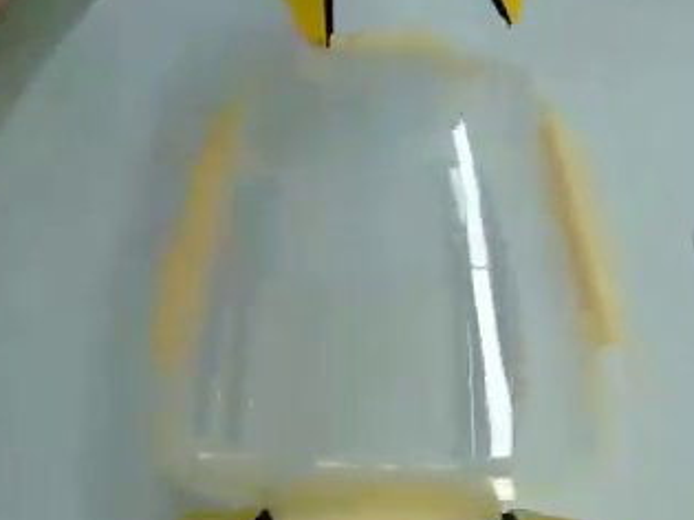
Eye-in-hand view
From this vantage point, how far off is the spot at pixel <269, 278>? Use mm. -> 239 millimeters
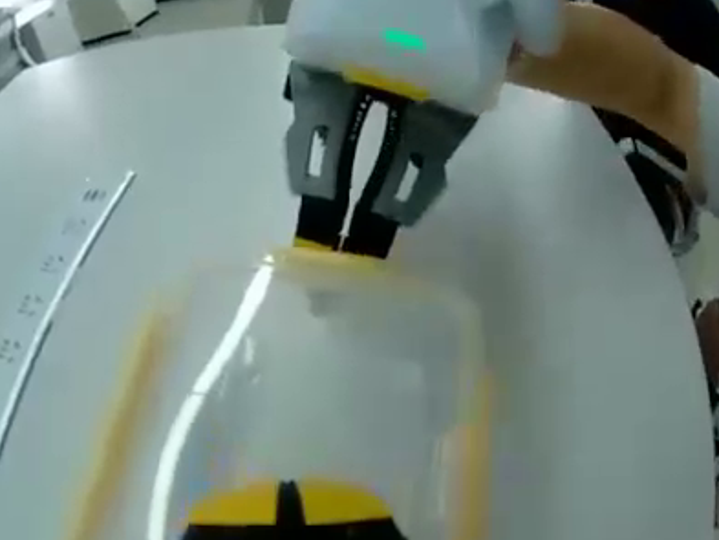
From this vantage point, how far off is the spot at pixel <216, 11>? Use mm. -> 3149 millimeters
